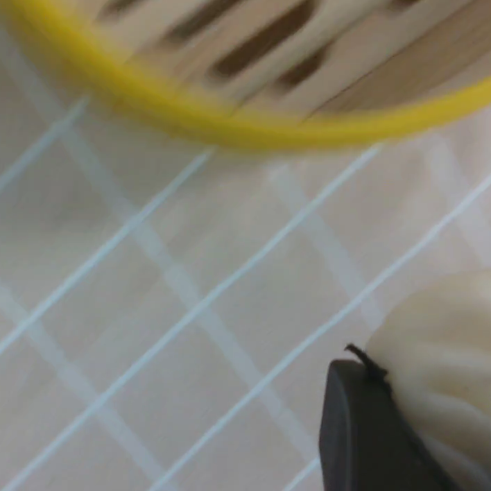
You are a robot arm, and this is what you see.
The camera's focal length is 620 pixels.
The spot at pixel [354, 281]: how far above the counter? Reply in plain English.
It's 0.000 m up.
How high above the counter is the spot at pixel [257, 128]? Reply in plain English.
Its height is 0.061 m.
